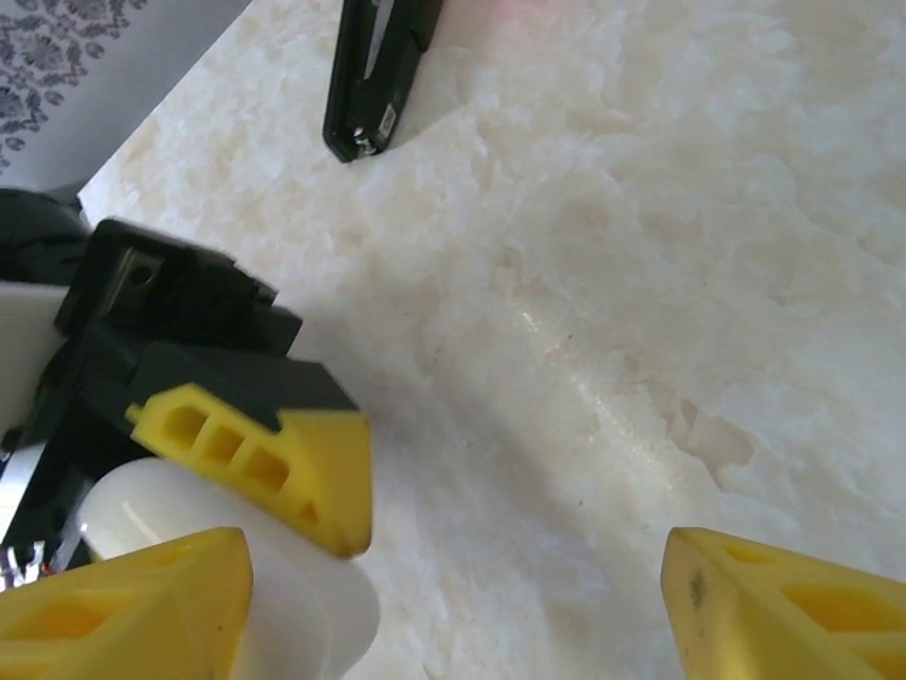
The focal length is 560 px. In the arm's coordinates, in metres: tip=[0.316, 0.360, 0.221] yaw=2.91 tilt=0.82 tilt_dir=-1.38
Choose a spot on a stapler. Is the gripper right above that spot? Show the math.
Stapler: pixel (385, 34)
Going straight down, the gripper lands at: (623, 523)
Offset right in the image ~ -0.124 m
Offset up in the image ~ 0.319 m
Image right, in the arm's axes = (cos(yaw), sin(yaw)) = (cos(2.91), sin(2.91)) = (-0.973, 0.230)
Image up, in the arm's axes = (-sin(yaw), cos(yaw)) = (-0.230, -0.973)
Move = offset right * image right + offset up * image up = -0.124 * (-0.973, 0.230) + 0.319 * (-0.230, -0.973) = (0.047, -0.339) m
Target = tip + move = (0.316, 0.360) + (0.047, -0.339) = (0.363, 0.021) m
Distance to move = sqrt(0.047**2 + (-0.339)**2) = 0.342 m
Lined up (within 0.02 m)? 0.342 >= 0.02, so no
